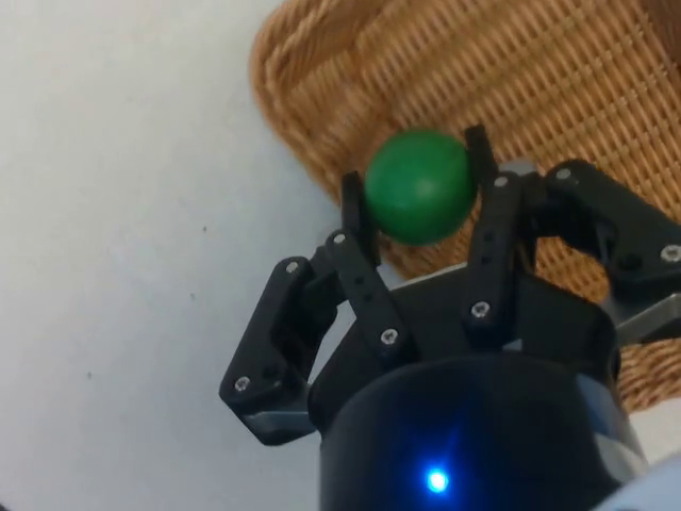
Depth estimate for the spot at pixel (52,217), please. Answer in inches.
15.5 inches

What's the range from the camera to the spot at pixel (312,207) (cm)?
37.8 centimeters

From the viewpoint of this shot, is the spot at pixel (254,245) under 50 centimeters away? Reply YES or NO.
YES

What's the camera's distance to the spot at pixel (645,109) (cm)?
32.5 centimeters

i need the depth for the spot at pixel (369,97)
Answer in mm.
322 millimeters

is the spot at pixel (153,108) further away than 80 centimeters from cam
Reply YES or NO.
NO

